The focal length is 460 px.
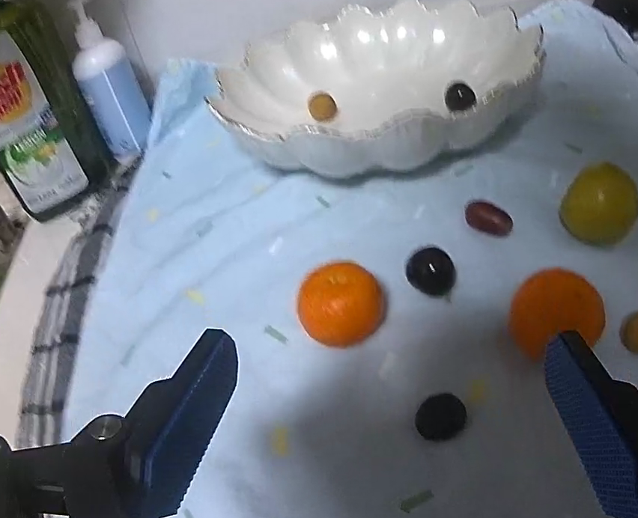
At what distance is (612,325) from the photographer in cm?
19.8

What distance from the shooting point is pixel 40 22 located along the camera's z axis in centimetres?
33.7

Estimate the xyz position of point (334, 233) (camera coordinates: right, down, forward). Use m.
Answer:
(0.010, -0.016, 0.302)

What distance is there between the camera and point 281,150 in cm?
30.7

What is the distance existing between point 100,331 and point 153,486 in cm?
24.5

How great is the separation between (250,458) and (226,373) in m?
0.114

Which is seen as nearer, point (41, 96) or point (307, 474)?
point (307, 474)

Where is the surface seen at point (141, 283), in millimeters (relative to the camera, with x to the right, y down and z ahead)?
(-127, 19, 312)

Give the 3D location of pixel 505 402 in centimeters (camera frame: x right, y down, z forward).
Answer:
(8.3, 6.8, 19.2)

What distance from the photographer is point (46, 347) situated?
0.961 feet

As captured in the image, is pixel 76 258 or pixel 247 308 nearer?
pixel 247 308

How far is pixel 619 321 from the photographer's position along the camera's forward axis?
0.198m

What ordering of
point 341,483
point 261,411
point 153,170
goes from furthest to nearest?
1. point 153,170
2. point 261,411
3. point 341,483

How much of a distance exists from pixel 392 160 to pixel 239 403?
177 mm

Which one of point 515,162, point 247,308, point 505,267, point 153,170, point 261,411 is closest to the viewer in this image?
point 261,411

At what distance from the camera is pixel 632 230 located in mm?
232

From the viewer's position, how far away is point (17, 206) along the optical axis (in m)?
0.484

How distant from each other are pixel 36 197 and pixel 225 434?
1.131ft

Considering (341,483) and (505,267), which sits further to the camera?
(505,267)

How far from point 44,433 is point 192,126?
13.55 inches

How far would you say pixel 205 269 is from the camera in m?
0.306

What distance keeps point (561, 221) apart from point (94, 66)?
0.426m

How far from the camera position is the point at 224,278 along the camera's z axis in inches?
11.71
